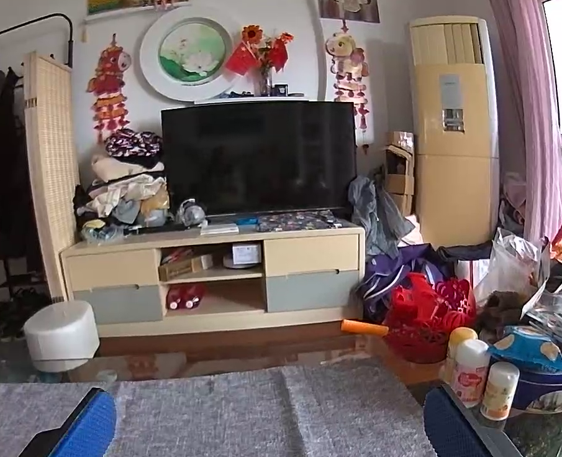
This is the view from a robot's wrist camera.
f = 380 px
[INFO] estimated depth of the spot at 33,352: 1.27 m.
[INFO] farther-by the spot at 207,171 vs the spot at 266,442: 1.58 m.
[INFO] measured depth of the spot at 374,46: 2.22 m.
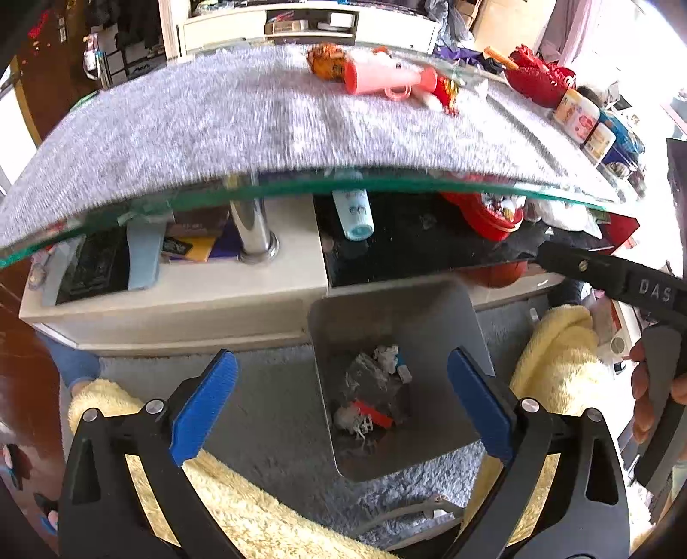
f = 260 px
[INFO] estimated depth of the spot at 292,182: 0.15 m.
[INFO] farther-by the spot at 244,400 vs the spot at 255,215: 0.16 m.
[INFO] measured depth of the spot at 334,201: 0.37 m.
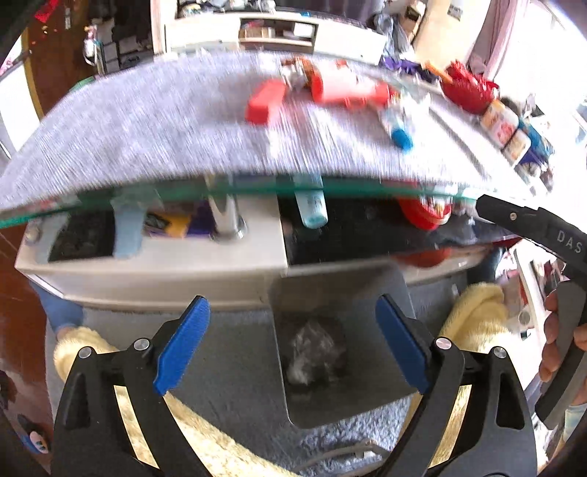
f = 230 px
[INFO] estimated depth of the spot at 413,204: 0.37 m.
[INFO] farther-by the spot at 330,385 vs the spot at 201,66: 0.11 m.
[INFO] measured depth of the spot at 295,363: 0.40 m.
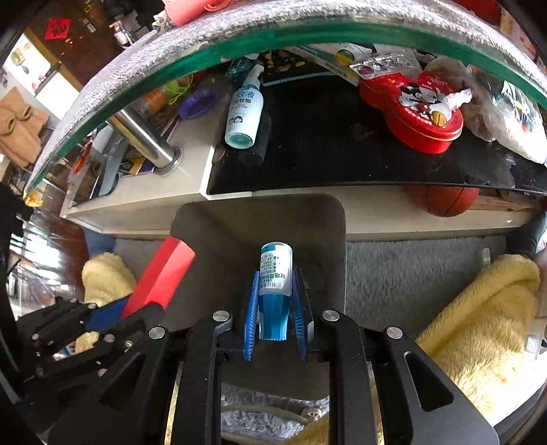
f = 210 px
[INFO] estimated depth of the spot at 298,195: 0.20 m.
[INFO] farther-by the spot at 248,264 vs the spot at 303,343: 0.12 m.
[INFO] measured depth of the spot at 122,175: 0.31 m.
